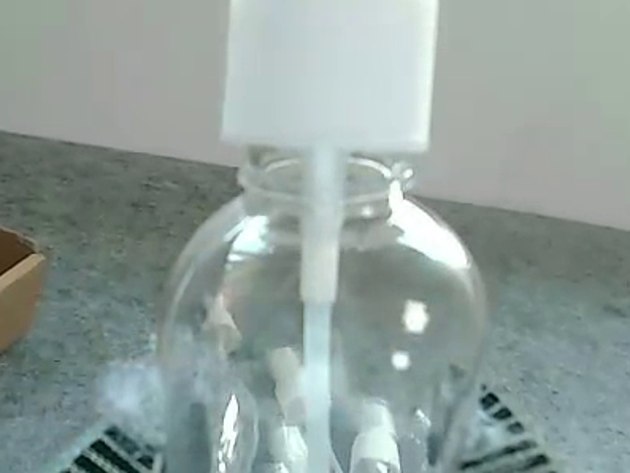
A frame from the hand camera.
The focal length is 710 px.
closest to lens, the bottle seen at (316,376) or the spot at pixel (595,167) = The bottle seen at (316,376)
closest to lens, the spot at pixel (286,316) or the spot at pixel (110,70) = The spot at pixel (286,316)
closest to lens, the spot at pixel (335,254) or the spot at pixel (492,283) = The spot at pixel (335,254)
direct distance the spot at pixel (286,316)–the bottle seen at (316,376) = 0.8 cm
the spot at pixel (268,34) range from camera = 7.7 cm
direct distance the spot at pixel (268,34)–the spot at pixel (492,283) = 43.9 cm
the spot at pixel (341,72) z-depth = 7.7 cm
